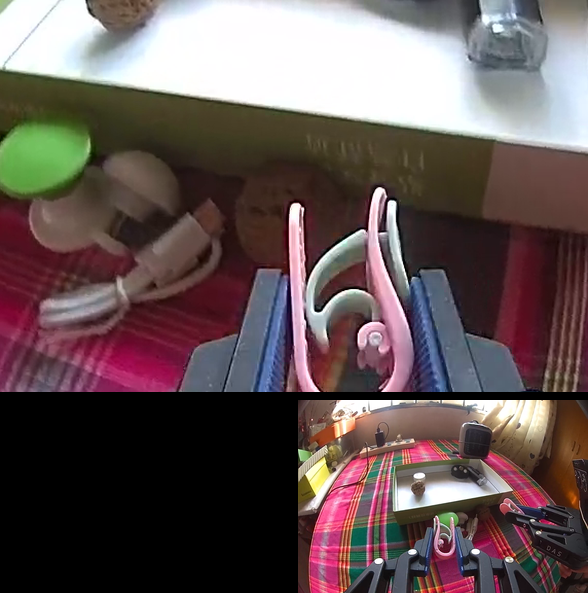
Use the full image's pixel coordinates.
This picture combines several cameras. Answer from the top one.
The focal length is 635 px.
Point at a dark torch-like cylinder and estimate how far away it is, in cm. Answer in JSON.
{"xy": [505, 2], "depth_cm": 21.4}
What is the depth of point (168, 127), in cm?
18.3
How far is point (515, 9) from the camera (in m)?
0.211
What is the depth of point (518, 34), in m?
0.210
